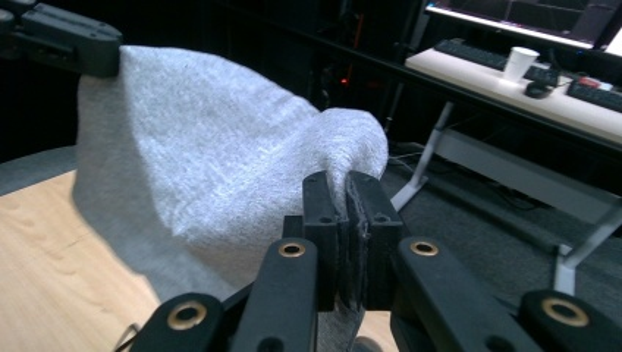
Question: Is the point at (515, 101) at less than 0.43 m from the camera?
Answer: No

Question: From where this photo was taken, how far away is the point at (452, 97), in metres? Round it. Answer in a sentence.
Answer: Along the camera's viewing axis, the point at (452, 97) is 0.85 m out.

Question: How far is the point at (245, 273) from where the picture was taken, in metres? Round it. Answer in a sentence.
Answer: In this image, the depth of the point at (245, 273) is roughly 0.17 m.

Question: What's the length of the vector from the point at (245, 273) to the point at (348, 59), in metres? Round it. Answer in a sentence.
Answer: A string stretched from the point at (245, 273) to the point at (348, 59) would measure 0.94 m.

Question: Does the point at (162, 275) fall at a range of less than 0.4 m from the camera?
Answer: Yes

